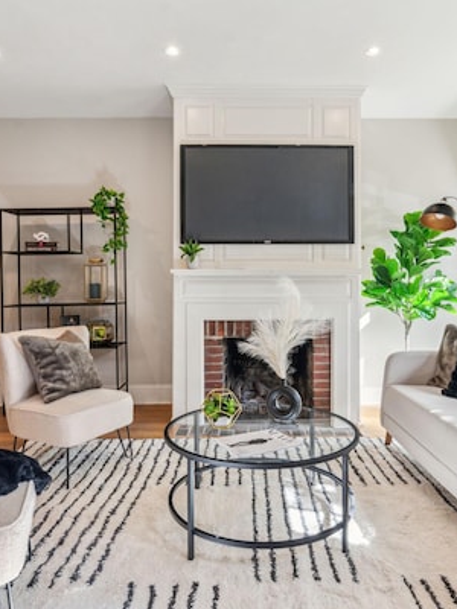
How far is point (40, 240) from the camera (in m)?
3.979
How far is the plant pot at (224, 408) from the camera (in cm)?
225.6
